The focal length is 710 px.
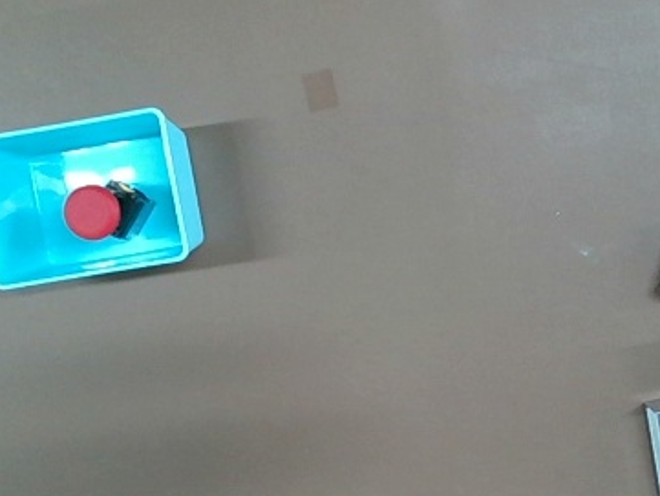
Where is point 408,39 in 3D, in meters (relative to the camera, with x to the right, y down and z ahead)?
(0.062, -0.162, 0.551)

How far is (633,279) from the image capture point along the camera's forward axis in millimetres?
546

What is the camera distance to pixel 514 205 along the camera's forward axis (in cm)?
55.2

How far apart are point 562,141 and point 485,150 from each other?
0.199ft

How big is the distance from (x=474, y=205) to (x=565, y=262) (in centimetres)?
8.6

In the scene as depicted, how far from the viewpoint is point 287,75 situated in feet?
1.846

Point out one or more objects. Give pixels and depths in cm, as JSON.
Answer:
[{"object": "red button", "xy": [90, 209], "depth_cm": 50.5}]

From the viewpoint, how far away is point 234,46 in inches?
22.25

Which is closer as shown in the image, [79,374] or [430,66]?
[430,66]

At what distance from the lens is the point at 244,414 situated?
1.921ft

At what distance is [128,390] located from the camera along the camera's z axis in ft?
1.947

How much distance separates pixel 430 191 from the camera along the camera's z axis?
21.96 inches

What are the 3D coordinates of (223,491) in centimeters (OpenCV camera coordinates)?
(-8.7, 20.2, 59.2)

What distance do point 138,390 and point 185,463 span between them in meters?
0.072

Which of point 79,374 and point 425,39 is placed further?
point 79,374

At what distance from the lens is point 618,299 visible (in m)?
0.549

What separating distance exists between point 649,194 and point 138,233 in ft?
1.336
